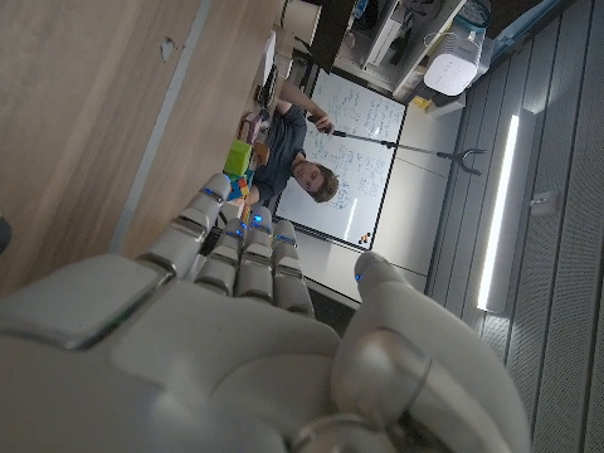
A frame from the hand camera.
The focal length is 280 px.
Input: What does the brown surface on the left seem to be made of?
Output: Wood, or something wood-look
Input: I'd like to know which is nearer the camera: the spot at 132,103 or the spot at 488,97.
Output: the spot at 132,103
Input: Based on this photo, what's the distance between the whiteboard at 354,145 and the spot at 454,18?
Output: About 94 centimetres apart.
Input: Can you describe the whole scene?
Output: The view is turned on its side and shows a pale robotic hand reaching out in a room with a wooden table or floor surface and a lit ceiling light. Beyond the fingers, a person in a dark shirt holds a long grabber tool in front of a whiteboard covered in writing. Colourful blocks and other items sit near the person, and there are shelves with more things on them.
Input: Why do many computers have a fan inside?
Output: The fan moves air over the hot parts to keep them from overheating.
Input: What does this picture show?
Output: It shows a robotic hand in the foreground, with a person holding a reaching tool by a whiteboard in the background.
